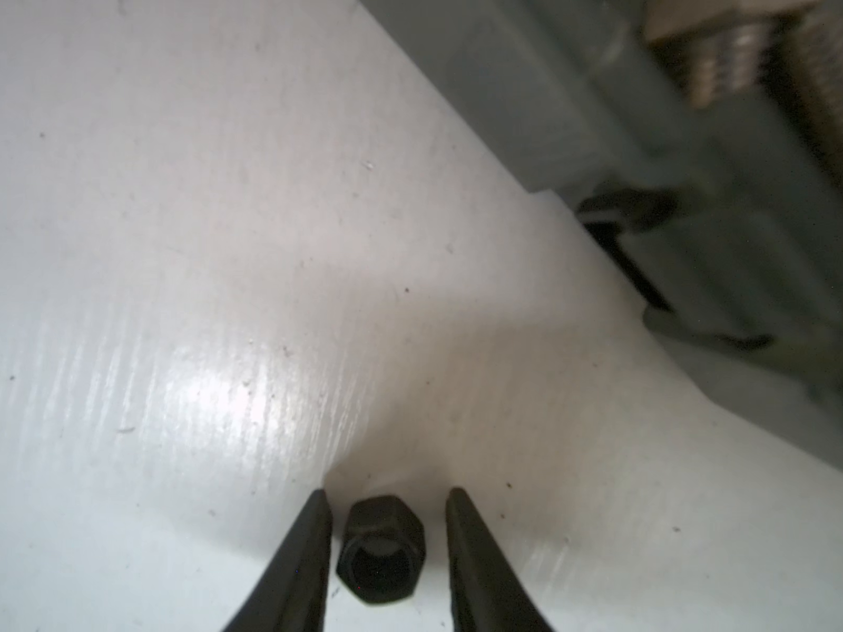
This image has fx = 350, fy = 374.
Say the depth of the black nut. Answer in meters. Roughly is fine. Tell me briefly.

Roughly 0.10 meters.

How wide does the hand have to open to take the black nut, in meters? Roughly is fine. Tell me briefly.

0.02 meters

